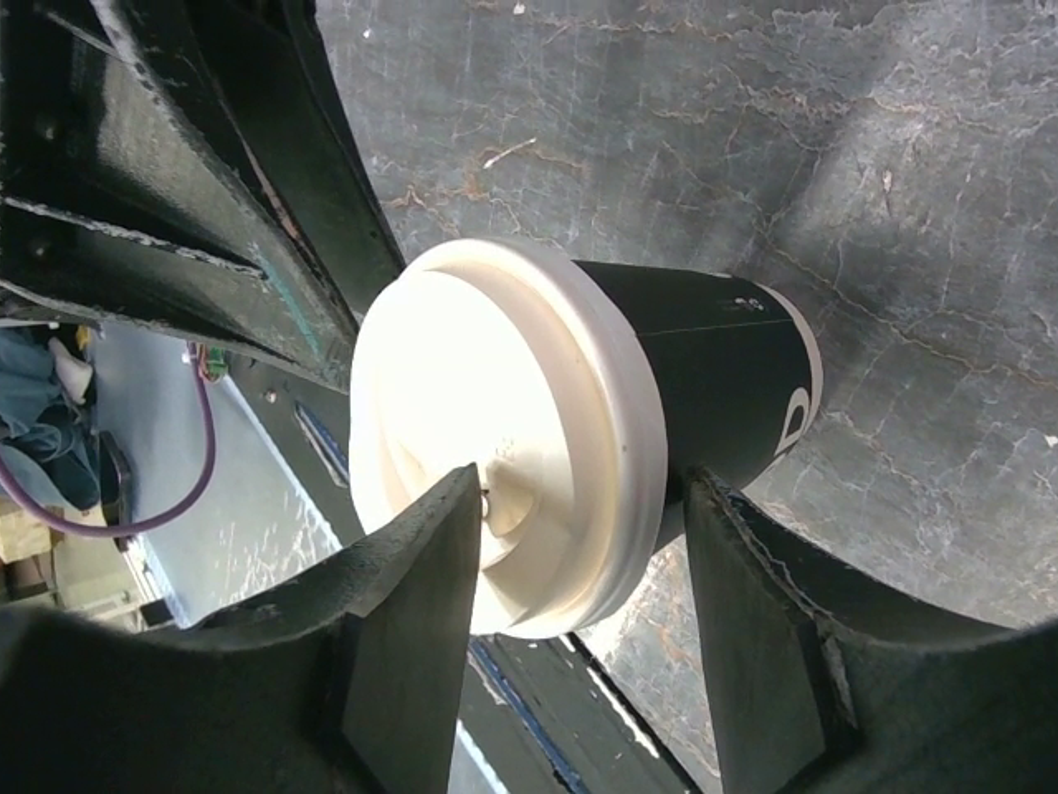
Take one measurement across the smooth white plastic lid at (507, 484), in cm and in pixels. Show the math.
Real span ~ 7.8 cm
Edge pixels: (504, 632), (513, 241)
Span in pixels = sqrt((513 - 504)**2 + (632 - 241)**2) = 391 px
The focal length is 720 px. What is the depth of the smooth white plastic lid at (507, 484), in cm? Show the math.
Distance from the camera = focal length * real span / span in pixels = 720 * 7.8 / 391 = 14.4 cm
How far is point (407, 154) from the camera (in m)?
0.340
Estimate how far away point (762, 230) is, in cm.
22.2
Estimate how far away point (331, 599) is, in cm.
7.9
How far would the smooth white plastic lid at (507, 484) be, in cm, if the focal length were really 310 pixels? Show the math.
Distance from the camera = focal length * real span / span in pixels = 310 * 7.8 / 391 = 6.2 cm
